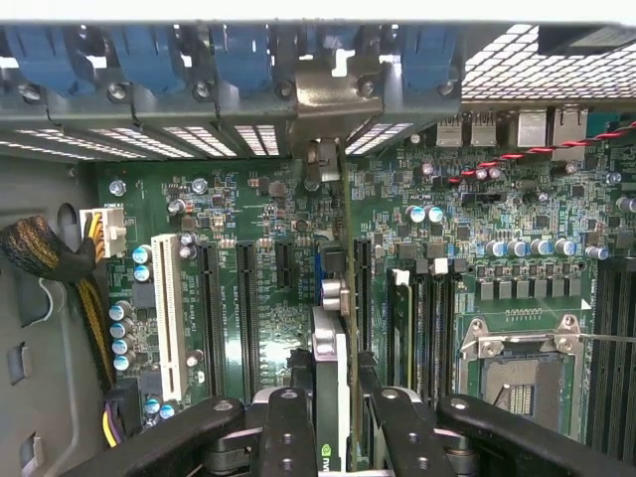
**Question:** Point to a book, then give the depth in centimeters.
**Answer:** book not found

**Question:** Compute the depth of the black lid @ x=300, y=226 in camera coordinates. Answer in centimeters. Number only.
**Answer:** black lid not visible

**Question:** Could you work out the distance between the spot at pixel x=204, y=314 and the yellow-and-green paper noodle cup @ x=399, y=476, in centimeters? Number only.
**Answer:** not in the image

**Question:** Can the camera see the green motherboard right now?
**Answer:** yes

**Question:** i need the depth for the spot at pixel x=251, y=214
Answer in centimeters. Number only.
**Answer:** 20.8

